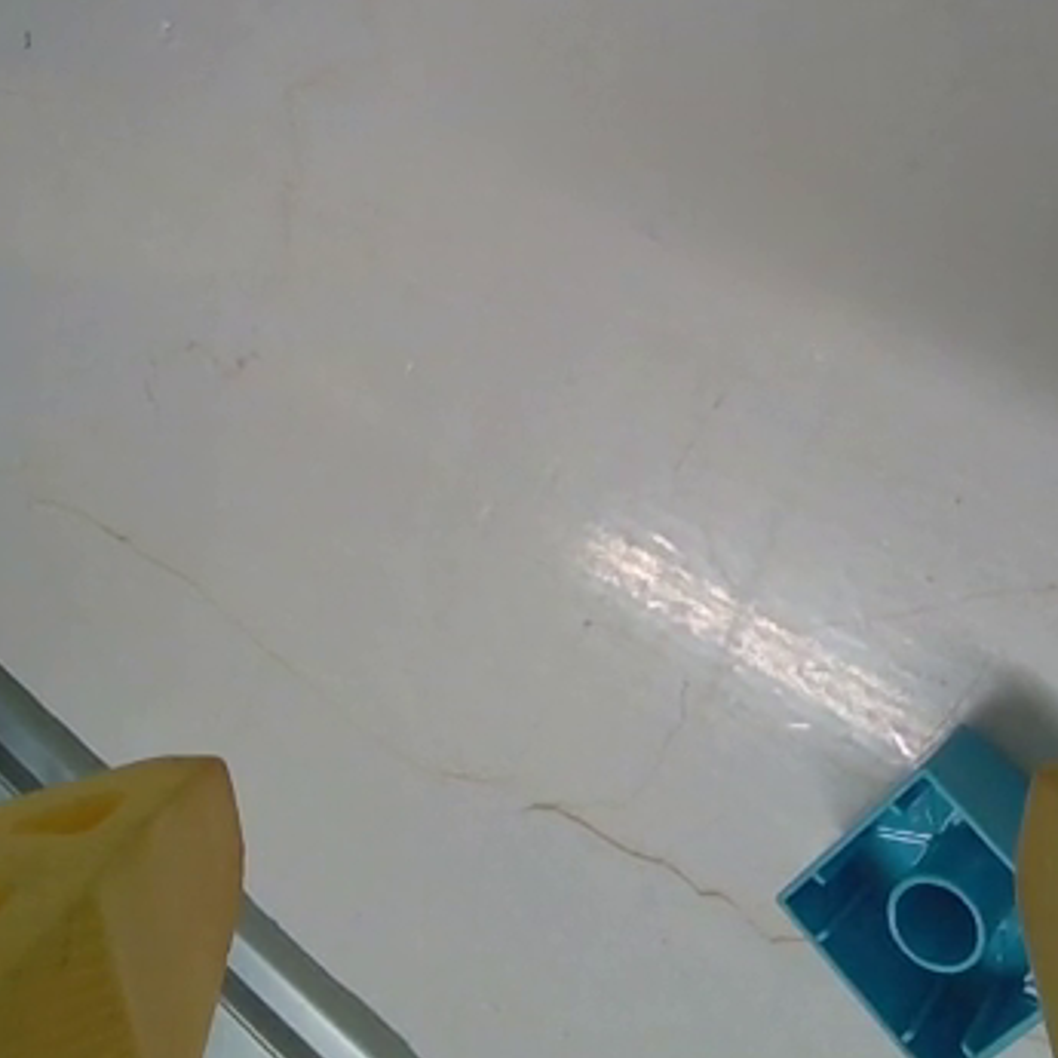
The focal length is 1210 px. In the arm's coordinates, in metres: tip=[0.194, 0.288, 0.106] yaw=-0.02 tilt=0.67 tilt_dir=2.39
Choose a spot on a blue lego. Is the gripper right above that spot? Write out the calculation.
Blue lego: at (909, 903)
Spot straight below the gripper: (958, 601)
Error right in the picture ≈ -0.001 m
Error up in the picture ≈ -0.037 m
Picture right, in the arm's axes = (cos(yaw), sin(yaw)) = (cos(-0.02), sin(-0.02)) = (1.000, -0.020)
Picture up, in the arm's axes = (-sin(yaw), cos(yaw)) = (0.020, 1.000)
Move = error right × picture right + error up × picture up = -0.001 × (1.000, -0.020) + (-0.037) × (0.020, 1.000) = (-0.002, -0.037) m
Goal = tip + move = (0.194, 0.288) + (-0.002, -0.037) = (0.192, 0.251) m
Length of the move = √((-0.002)² + (-0.037)²) = 0.037 m
Lined up (within 0.02 m)? 0.037 ≥ 0.02, so no
